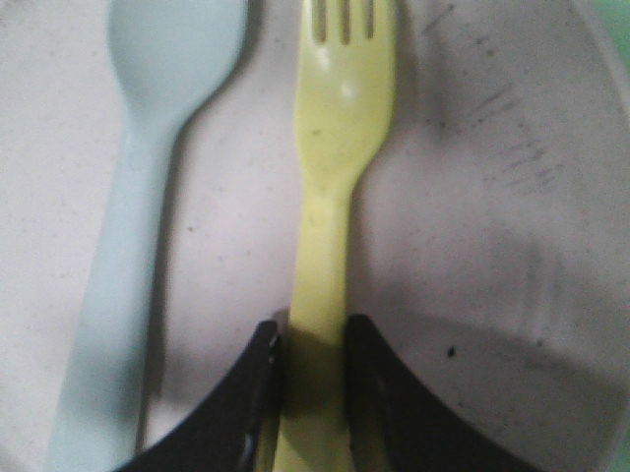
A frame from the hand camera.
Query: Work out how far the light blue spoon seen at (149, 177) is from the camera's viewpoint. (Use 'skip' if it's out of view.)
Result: The depth of the light blue spoon seen at (149, 177) is 11.6 cm.
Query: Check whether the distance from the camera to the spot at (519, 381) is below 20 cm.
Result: yes
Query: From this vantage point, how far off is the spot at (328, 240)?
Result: Seen from the camera, the spot at (328, 240) lies at a depth of 11.5 cm.
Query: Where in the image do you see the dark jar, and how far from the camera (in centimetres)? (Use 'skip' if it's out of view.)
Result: skip
